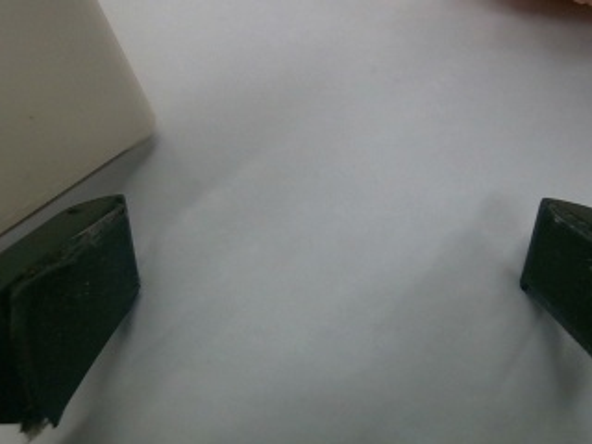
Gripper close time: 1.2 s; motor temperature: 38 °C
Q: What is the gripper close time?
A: 1.2 s
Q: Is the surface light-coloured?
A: Yes, it's pale grey or white.
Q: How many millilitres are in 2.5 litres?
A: There are 2,500 millilitres in 2.5 litres.
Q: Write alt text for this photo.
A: Dark gripper fingers above a pale surface beside an off-white block-shaped object.
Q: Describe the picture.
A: Two dark gripper fingers reach in from the left and right edges over a plain pale surface, with the corner of an off-white, box-like object at the upper left.
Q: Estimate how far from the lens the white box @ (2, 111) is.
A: Depth: 76mm.
